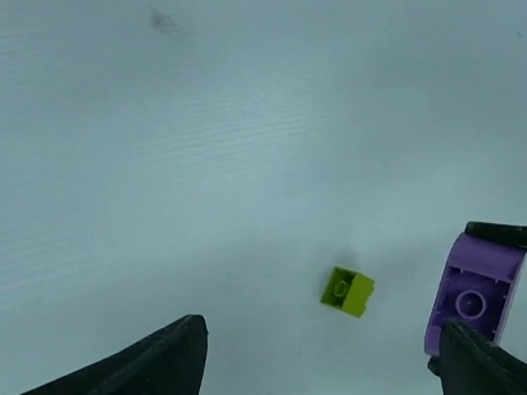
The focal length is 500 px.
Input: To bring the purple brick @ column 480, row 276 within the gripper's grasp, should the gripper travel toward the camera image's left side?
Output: no
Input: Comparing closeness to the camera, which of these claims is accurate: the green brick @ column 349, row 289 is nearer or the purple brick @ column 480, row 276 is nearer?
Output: the purple brick is nearer
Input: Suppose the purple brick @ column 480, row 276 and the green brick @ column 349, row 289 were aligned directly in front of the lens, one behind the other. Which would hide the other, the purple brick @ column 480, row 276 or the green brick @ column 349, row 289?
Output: the purple brick
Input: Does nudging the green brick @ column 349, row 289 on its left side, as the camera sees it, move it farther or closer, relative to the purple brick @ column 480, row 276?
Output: closer
